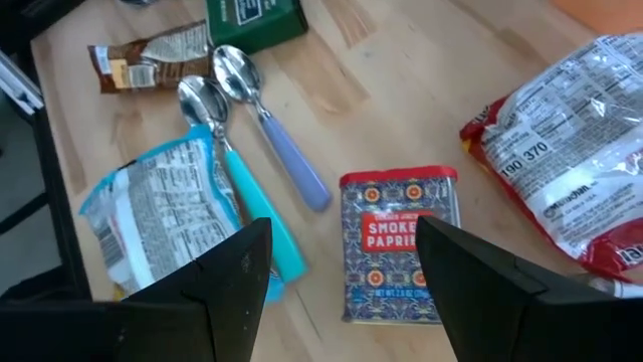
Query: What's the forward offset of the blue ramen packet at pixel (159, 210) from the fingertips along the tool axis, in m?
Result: Roughly 0.088 meters
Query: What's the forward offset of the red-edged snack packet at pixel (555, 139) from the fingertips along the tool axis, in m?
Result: Roughly 0.077 meters
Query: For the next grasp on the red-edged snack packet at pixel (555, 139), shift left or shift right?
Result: Right
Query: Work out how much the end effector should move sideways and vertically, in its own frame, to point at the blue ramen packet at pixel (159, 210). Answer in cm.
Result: Left: 11.1 centimeters, down: 3.5 centimeters
